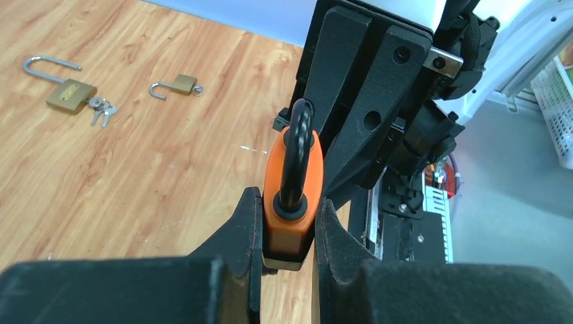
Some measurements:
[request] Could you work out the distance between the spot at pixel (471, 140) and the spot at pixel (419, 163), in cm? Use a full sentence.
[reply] The spot at pixel (471, 140) and the spot at pixel (419, 163) sit about 21.9 centimeters from each other.
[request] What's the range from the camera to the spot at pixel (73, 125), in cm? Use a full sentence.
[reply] The z-distance from the camera to the spot at pixel (73, 125) is 51.6 centimeters.
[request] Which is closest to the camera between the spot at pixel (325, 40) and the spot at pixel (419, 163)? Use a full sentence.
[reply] From the camera's viewpoint, the closer of the spot at pixel (325, 40) and the spot at pixel (419, 163) is the spot at pixel (325, 40).
